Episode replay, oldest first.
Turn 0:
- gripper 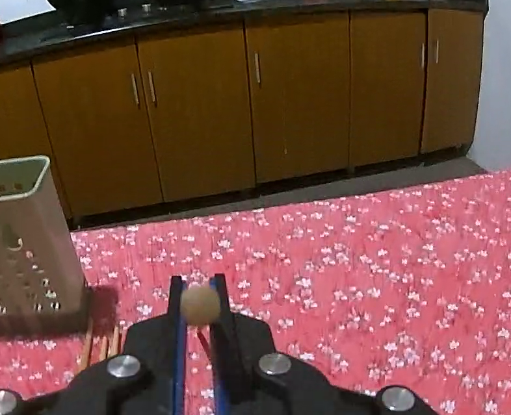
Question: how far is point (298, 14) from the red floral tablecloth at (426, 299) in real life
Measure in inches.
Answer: 49.7 inches

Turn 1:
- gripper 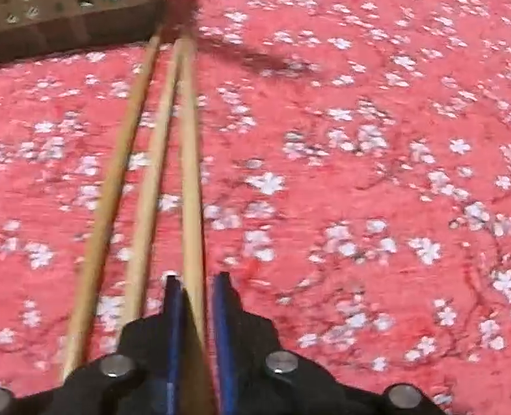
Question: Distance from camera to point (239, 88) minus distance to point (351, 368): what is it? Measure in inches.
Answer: 3.0 inches

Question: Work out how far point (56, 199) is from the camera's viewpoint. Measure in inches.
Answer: 6.1 inches

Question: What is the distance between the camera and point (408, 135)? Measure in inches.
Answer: 6.8 inches

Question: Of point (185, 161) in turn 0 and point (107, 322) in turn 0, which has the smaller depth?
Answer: point (107, 322) in turn 0

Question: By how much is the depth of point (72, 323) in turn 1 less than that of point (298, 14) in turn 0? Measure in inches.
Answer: 47.6 inches

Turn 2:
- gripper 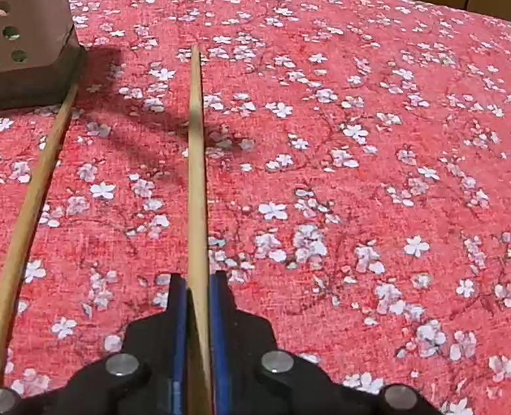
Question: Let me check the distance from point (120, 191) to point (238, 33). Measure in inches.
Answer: 5.7 inches

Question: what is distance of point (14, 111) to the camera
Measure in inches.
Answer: 7.3 inches

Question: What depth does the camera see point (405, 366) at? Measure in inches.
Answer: 4.8 inches

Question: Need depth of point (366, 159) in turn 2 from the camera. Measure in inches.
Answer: 7.0 inches

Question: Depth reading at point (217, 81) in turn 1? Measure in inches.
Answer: 7.7 inches

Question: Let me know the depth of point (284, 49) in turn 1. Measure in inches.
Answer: 8.4 inches

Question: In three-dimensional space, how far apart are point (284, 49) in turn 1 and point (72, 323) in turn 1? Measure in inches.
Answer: 6.9 inches

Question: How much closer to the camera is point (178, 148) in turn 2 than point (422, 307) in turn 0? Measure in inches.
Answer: 6.2 inches

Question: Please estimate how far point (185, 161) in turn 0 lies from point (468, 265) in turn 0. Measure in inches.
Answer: 49.7 inches

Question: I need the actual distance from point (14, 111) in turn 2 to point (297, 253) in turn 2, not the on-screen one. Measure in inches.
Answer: 6.5 inches

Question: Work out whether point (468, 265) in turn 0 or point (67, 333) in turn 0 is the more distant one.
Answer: point (468, 265) in turn 0

